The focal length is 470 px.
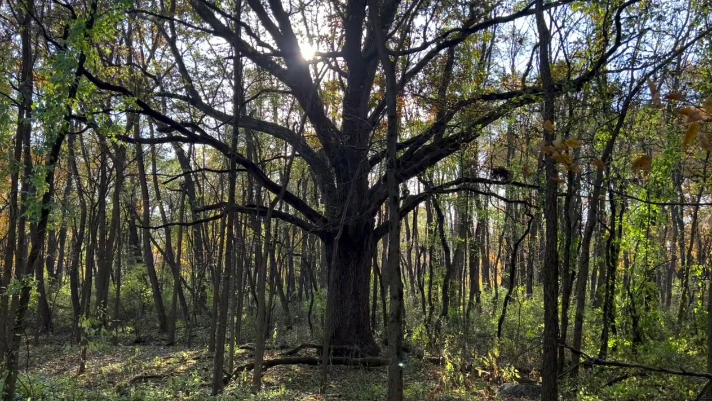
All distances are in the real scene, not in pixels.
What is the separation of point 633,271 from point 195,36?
10.5 meters

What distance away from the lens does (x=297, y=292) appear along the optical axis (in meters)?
27.5

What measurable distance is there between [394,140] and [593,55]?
3.60m

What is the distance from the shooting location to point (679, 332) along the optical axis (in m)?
10.0

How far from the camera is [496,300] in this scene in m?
15.3

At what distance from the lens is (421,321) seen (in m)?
14.6

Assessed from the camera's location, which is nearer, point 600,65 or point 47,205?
point 47,205

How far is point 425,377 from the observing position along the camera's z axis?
9.85m

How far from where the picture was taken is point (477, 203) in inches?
481

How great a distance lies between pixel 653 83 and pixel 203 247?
22825 millimetres

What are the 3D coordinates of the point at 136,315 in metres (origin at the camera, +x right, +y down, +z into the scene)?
(-9.86, 5.17, 21.07)

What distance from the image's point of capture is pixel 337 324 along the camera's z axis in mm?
10756

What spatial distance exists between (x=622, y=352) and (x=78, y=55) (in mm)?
9763

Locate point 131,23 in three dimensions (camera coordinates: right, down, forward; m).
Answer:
(-5.42, -4.28, 11.31)

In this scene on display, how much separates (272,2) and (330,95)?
134 inches

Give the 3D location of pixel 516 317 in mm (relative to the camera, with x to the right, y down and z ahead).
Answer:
(4910, 3565, 14311)

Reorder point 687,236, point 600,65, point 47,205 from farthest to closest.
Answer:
point 687,236 > point 600,65 > point 47,205

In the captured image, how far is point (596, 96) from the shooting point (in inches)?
248

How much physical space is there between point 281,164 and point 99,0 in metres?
11.7

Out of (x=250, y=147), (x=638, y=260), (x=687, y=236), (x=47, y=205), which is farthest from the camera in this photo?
(x=687, y=236)

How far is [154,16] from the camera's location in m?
7.97

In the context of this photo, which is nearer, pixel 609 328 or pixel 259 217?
pixel 609 328

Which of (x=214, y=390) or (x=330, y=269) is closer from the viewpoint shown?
(x=214, y=390)
